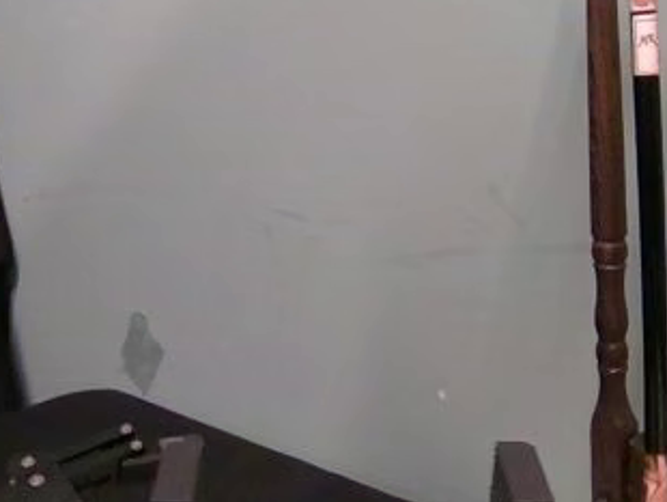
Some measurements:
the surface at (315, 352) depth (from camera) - 60 centimeters
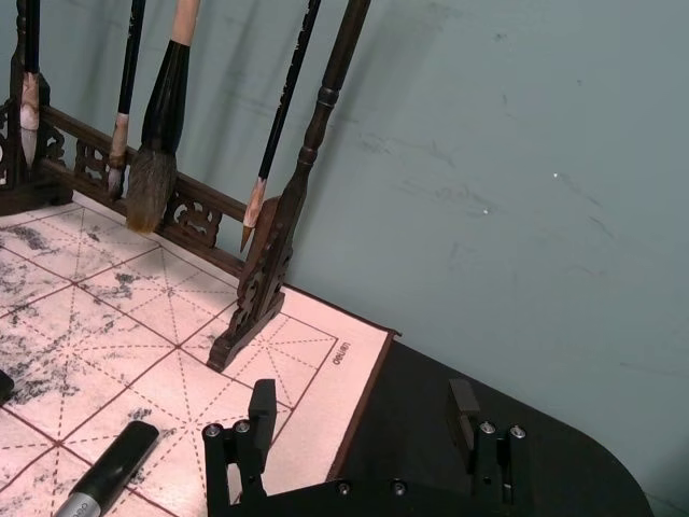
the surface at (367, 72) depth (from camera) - 36 centimeters
